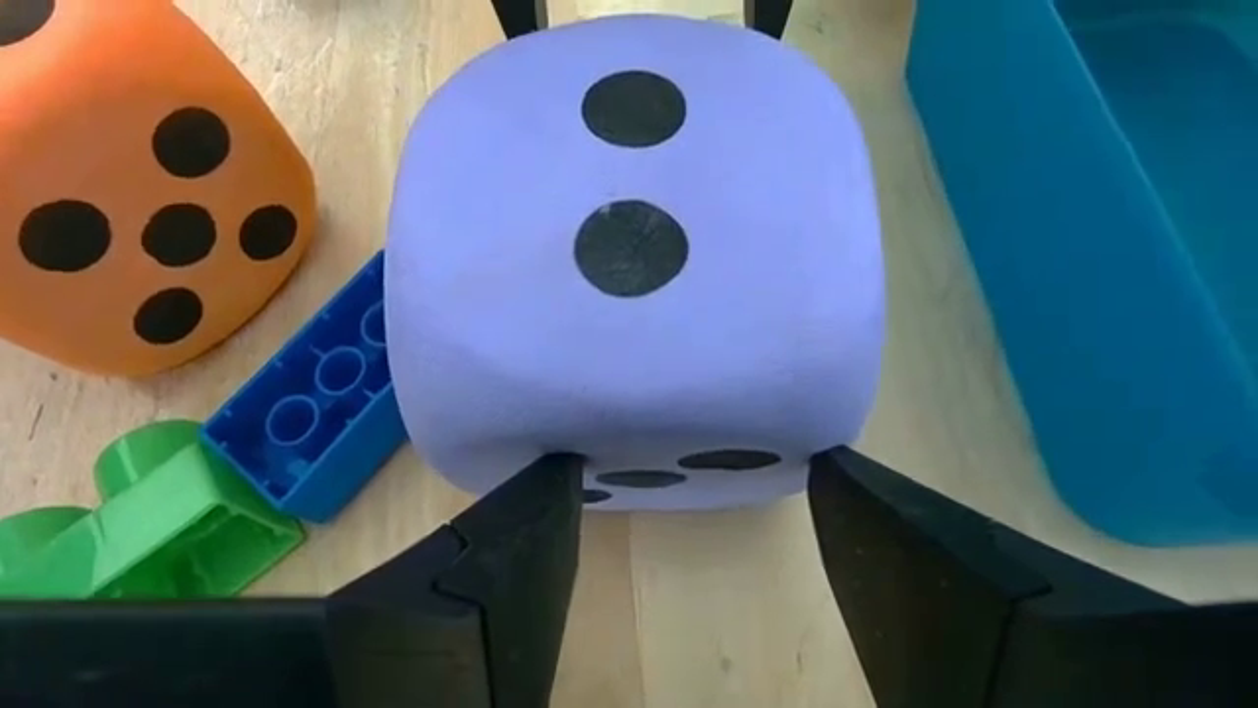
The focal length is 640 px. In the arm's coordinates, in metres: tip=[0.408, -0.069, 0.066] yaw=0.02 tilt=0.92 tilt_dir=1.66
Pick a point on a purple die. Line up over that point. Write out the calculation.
Purple die: at (629, 258)
Going straight down, the gripper lands at: (692, 465)
Error right in the image ≈ -0.008 m
Error up in the image ≈ 0.020 m
Image right, in the arm's axes = (cos(yaw), sin(yaw)) = (cos(0.02), sin(0.02)) = (1.000, 0.020)
Image up, in the arm's axes = (-sin(yaw), cos(yaw)) = (-0.020, 1.000)
Move = error right × image right + error up × image up = -0.008 × (1.000, 0.020) + 0.020 × (-0.020, 1.000) = (-0.008, 0.020) m
Goal = tip + move = (0.408, -0.069) + (-0.008, 0.020) = (0.400, -0.049) m
Distance to move = √((-0.008)² + 0.020²) = 0.022 m
Already lined up (within 0.02 m)? 0.022 ≥ 0.02, so no
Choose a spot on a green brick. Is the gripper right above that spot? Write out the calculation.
Green brick: at (160, 520)
Going straight down, the gripper lands at: (692, 465)
Error right in the image ≈ -0.113 m
Error up in the image ≈ -0.002 m
Image right, in the arm's axes = (cos(yaw), sin(yaw)) = (cos(0.02), sin(0.02)) = (1.000, 0.020)
Image up, in the arm's axes = (-sin(yaw), cos(yaw)) = (-0.020, 1.000)
Move = error right × image right + error up × image up = -0.113 × (1.000, 0.020) + (-0.002) × (-0.020, 1.000) = (-0.113, -0.004) m
Goal = tip + move = (0.408, -0.069) + (-0.113, -0.004) = (0.295, -0.073) m
Distance to move = √((-0.113)² + (-0.004)²) = 0.113 m
Lined up (within 0.02 m)? 0.113 ≥ 0.02, so no
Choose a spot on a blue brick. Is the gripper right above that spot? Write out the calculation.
Blue brick: at (317, 402)
Going straight down, the gripper lands at: (692, 465)
Error right in the image ≈ -0.090 m
Error up in the image ≈ 0.031 m
Image right, in the arm's axes = (cos(yaw), sin(yaw)) = (cos(0.02), sin(0.02)) = (1.000, 0.020)
Image up, in the arm's axes = (-sin(yaw), cos(yaw)) = (-0.020, 1.000)
Move = error right × image right + error up × image up = -0.090 × (1.000, 0.020) + 0.031 × (-0.020, 1.000) = (-0.091, 0.029) m
Goal = tip + move = (0.408, -0.069) + (-0.091, 0.029) = (0.317, -0.040) m
Distance to move = √((-0.091)² + 0.029²) = 0.096 m
Lined up (within 0.02 m)? 0.096 ≥ 0.02, so no
